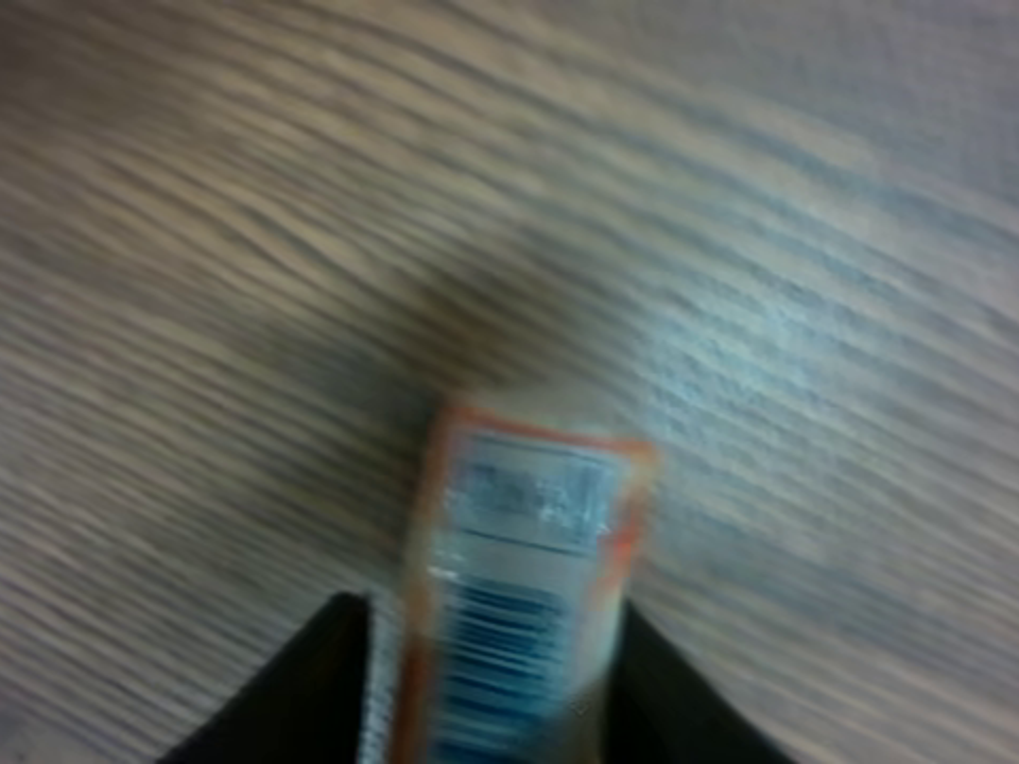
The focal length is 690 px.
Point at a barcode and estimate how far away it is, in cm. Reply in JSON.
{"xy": [506, 622], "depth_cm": 7.4}
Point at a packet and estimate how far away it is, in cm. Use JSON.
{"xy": [529, 516], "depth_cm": 7.5}
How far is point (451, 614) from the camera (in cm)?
7.4
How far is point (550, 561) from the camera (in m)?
0.07
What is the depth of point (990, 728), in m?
0.12
